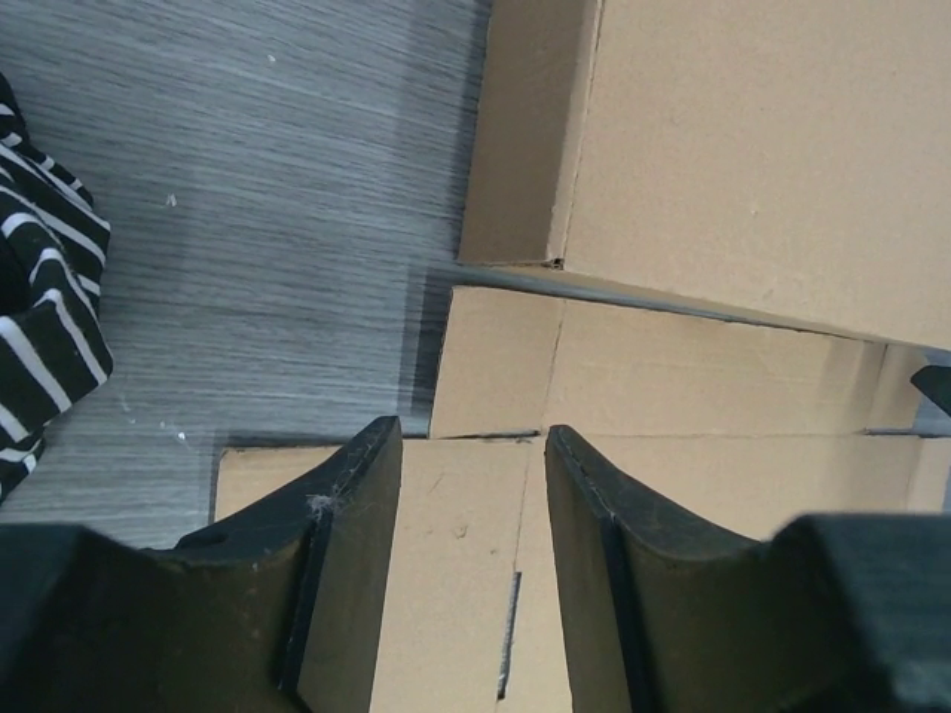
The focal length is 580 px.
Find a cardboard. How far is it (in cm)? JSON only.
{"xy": [532, 363], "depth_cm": 24.1}
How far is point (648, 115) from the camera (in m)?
0.175
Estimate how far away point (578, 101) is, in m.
0.163
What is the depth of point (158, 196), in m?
0.170
